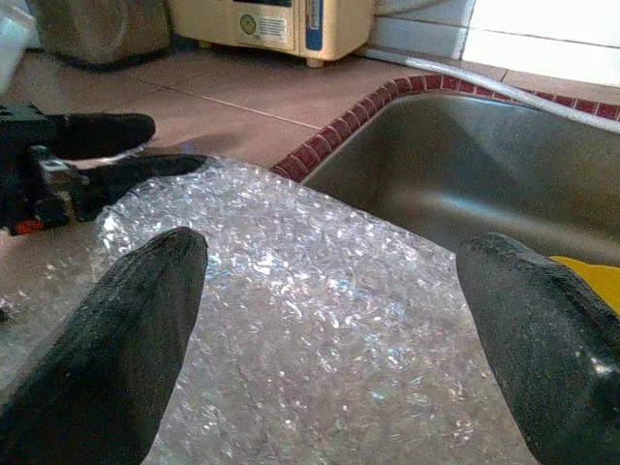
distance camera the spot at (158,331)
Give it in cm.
7.0
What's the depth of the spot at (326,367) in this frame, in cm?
12.5
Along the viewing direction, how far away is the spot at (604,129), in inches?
14.0
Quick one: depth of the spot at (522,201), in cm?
42.3
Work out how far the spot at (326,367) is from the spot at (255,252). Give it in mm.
57
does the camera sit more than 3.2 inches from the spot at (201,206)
yes
